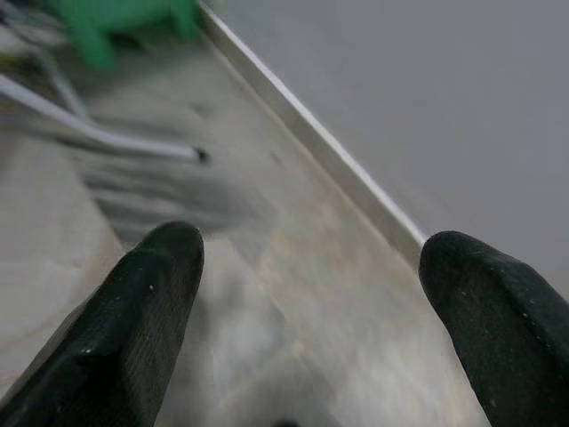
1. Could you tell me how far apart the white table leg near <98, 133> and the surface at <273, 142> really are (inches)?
Looks like 15.7 inches.
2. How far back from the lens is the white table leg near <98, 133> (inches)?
Roughly 29.1 inches from the viewpoint.
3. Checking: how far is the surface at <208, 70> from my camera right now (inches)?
It's roughly 40.1 inches from the lens.
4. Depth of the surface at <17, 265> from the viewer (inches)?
Looks like 29.8 inches.
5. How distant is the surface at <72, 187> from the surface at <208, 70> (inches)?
I get 18.9 inches.
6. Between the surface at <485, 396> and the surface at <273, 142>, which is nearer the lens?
The surface at <485, 396> is closest.
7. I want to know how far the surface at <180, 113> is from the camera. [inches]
36.6 inches, roughly.
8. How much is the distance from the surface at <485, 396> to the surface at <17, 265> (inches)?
Roughly 36.4 inches in a straight line.
